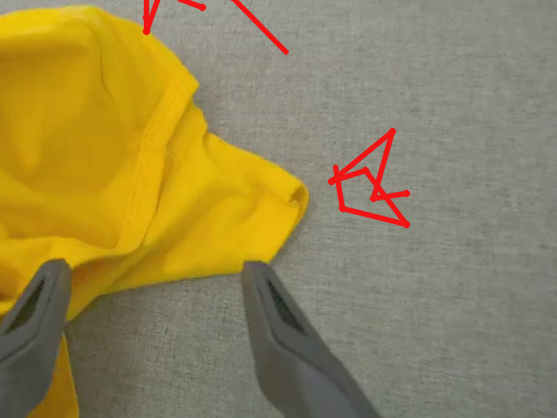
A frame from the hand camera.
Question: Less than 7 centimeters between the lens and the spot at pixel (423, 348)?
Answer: no

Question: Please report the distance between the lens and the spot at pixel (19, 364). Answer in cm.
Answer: 7.1 centimeters

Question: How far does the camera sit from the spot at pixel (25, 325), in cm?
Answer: 7.7 centimeters

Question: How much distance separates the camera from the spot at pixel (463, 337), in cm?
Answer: 17.1 centimeters

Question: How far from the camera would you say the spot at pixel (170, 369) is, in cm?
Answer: 16.2 centimeters

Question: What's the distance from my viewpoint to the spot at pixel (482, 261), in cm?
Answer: 18.3 centimeters

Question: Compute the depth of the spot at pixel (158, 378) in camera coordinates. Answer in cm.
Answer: 16.0 centimeters

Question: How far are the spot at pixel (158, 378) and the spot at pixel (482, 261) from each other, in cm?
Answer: 12.4 centimeters

